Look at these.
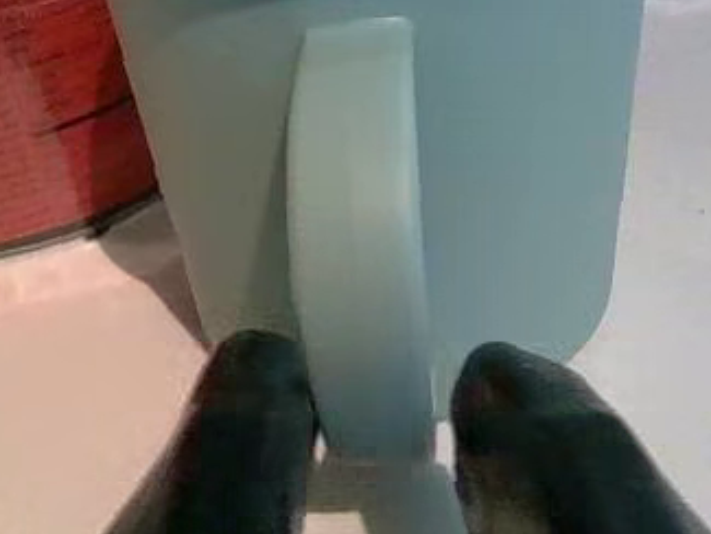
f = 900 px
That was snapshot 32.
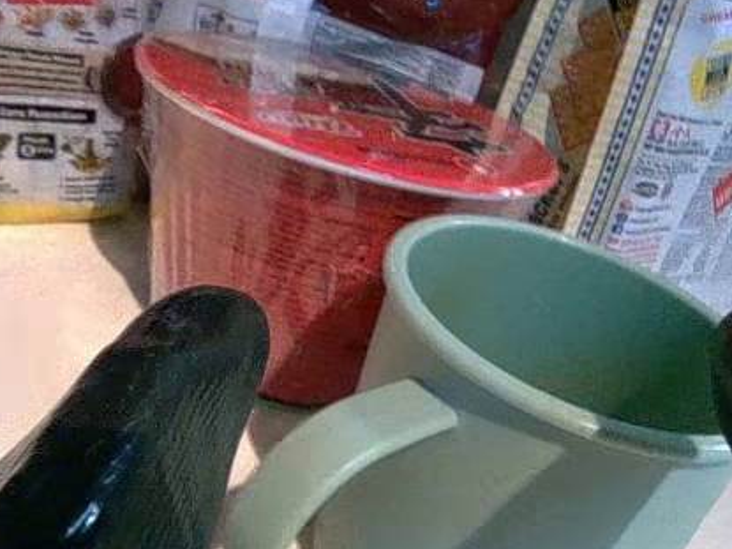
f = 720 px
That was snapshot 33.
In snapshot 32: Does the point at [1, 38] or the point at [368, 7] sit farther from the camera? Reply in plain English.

The point at [1, 38], it's more distant.

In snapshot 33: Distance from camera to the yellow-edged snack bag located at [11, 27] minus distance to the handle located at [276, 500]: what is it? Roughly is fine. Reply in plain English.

12cm farther.

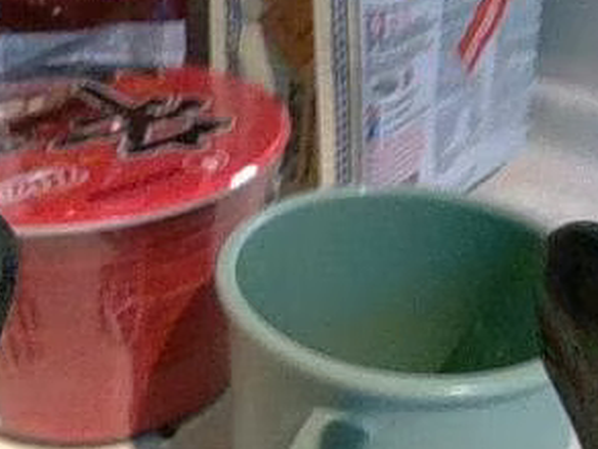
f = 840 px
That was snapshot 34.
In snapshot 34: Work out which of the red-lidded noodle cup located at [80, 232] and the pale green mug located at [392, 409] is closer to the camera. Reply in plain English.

It's the pale green mug.

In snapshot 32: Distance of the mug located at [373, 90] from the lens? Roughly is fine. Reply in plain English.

Around 10cm.

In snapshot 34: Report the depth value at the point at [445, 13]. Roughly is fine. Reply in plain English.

Approximately 32cm.

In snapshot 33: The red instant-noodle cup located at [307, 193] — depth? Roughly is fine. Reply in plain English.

Roughly 18cm from the viewpoint.

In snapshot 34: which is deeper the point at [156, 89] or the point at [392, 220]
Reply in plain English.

Looks like the point at [156, 89].

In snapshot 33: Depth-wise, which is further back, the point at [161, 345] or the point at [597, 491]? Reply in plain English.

The point at [597, 491] is further.

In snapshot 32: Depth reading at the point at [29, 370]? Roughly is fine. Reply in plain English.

Roughly 17cm from the viewpoint.

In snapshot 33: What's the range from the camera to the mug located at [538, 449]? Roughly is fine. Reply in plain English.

I'd estimate 12cm.

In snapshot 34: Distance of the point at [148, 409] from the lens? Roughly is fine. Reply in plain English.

The depth is 25cm.

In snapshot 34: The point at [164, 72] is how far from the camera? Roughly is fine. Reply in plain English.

Estimated at 30cm.

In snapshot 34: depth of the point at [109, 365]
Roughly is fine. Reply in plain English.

It's 23cm away.

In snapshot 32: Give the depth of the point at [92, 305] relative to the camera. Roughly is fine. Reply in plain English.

Its depth is about 18cm.

